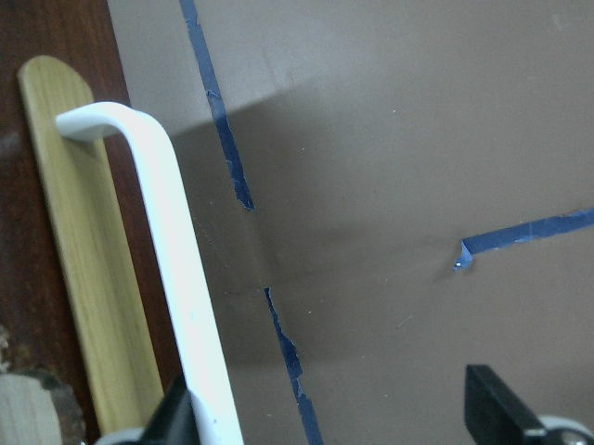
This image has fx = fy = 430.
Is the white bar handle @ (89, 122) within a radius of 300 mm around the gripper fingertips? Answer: yes
